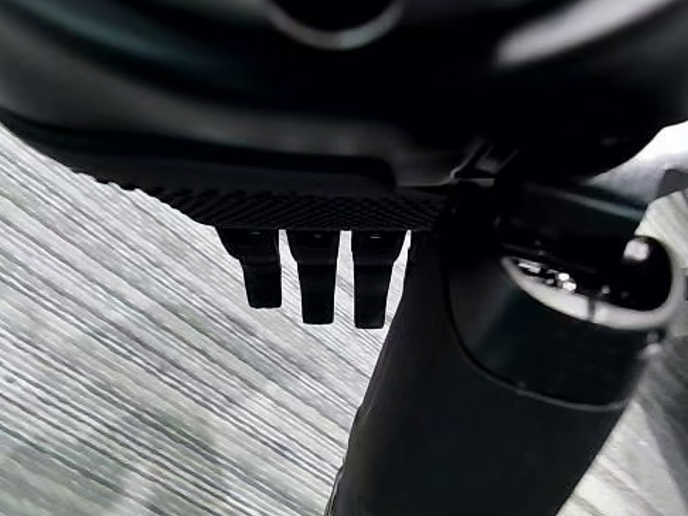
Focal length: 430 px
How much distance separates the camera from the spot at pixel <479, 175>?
Around 0.061 metres.
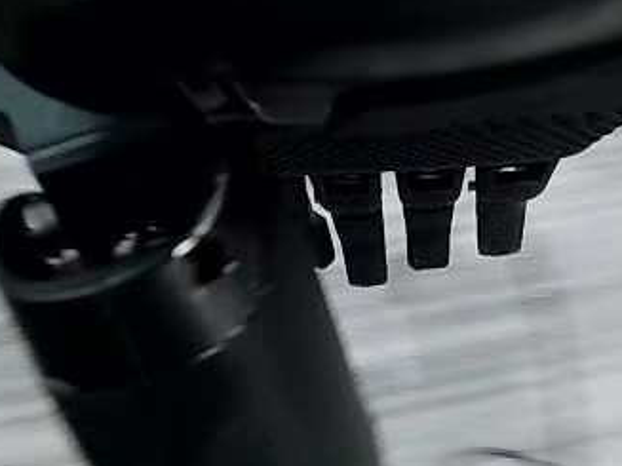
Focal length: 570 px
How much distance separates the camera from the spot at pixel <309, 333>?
Around 0.076 metres.
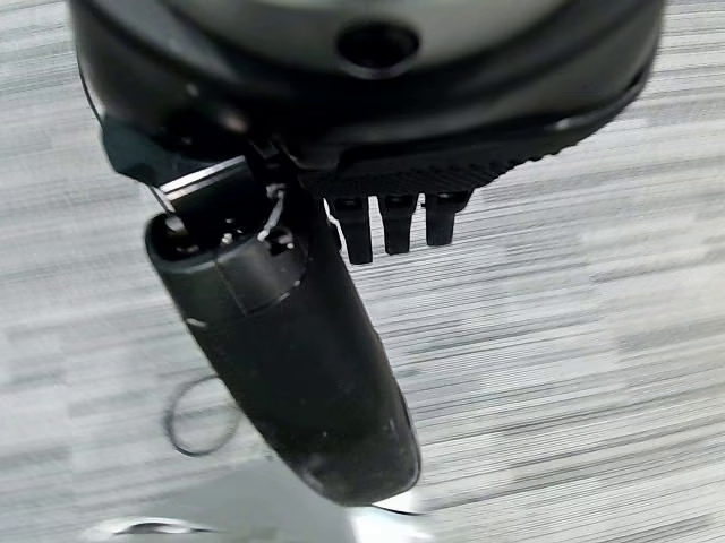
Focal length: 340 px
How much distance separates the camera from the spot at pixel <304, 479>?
Around 0.109 metres.
